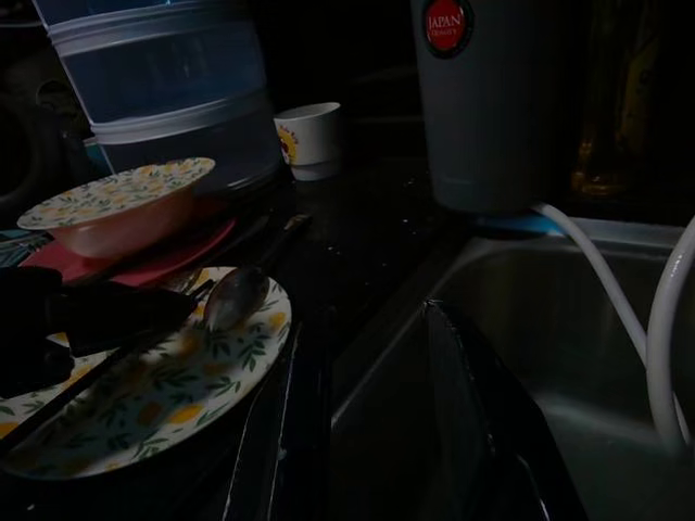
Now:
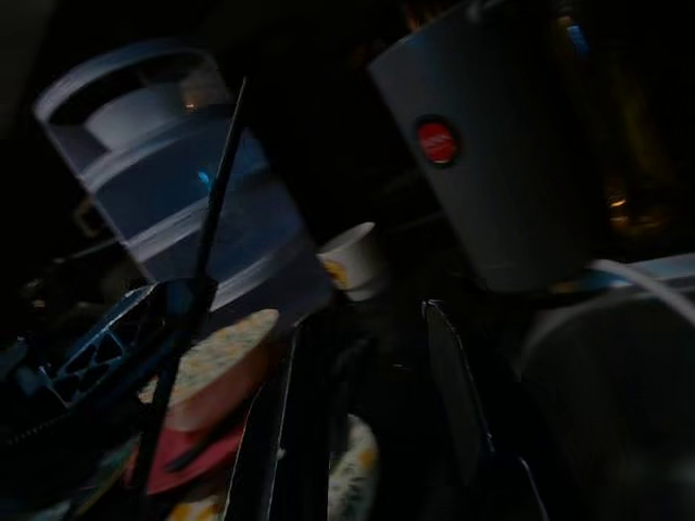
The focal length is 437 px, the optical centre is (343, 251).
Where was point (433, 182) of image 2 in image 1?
[423, 72]
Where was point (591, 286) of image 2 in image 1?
[529, 227]
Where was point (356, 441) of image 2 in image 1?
[271, 304]
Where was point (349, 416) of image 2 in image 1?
[269, 279]
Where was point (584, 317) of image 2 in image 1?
[514, 253]
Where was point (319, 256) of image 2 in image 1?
[276, 121]
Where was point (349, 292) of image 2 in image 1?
[295, 168]
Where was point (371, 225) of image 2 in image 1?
[337, 105]
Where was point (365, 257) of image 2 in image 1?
[320, 138]
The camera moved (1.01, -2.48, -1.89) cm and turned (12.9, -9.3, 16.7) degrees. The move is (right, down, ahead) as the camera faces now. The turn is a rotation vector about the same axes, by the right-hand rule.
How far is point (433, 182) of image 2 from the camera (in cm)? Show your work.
In image 1: (423, 72)
Lens distortion: small
Corrected for the turn = (423, 72) rotated by (-12.9, 9.3, -16.7) degrees = (450, 149)
Parallax in y = 149 − 182 = -33 px
Pixels from centre = 149 − 251 = -102 px
Depth = (focal length × move down − pixels from centre × move ahead) ÷ parallax = (437 × (-2.48) − (-102) × (-1.89)) ÷ (-33) = (-1083.76 − 192.78) ÷ (-33) = -1276.54 ÷ (-33) = 38.7 cm
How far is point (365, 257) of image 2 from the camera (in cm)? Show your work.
In image 1: (320, 138)
Lens distortion: small
Corrected for the turn = (320, 138) rotated by (-12.9, 9.3, -16.7) degrees = (373, 238)
Parallax in y = 238 − 257 = -19 px
Pixels from centre = 238 − 251 = -13 px
Depth = (focal length × move down − pixels from centre × move ahead) ÷ parallax = (437 × (-2.48) − (-13) × (-1.89)) ÷ (-19) = (-1083.76 − 24.57) ÷ (-19) = -1108.33 ÷ (-19) = 58.3 cm
